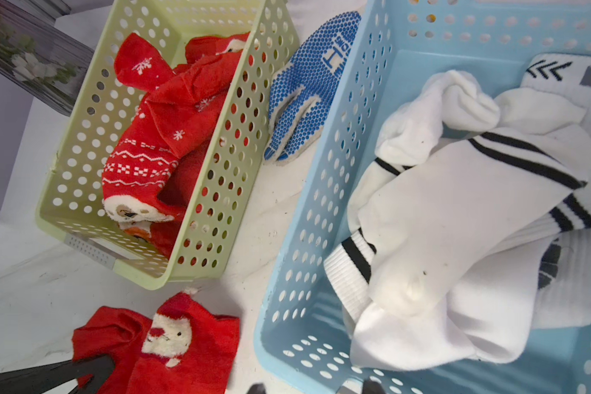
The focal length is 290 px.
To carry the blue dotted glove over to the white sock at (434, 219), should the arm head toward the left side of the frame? no
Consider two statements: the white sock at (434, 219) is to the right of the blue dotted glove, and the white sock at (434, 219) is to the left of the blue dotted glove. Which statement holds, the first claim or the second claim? the first claim
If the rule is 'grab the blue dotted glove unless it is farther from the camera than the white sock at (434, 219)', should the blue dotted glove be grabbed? no
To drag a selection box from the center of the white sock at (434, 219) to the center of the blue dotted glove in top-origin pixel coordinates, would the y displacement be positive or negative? negative
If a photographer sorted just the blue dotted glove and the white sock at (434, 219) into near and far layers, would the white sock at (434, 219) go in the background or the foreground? the foreground
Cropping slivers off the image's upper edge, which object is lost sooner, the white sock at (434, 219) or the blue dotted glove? the blue dotted glove
